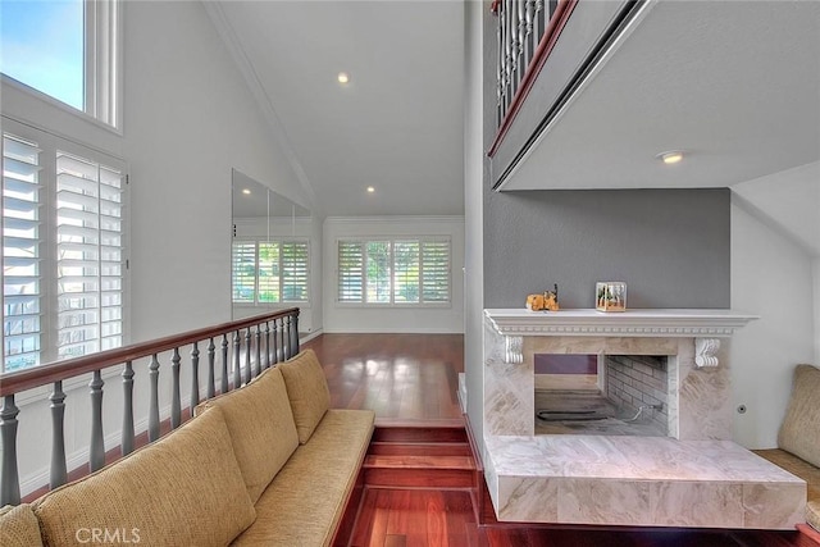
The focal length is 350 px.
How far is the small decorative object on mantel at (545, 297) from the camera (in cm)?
211.9
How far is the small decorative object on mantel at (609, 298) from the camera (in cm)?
211.9
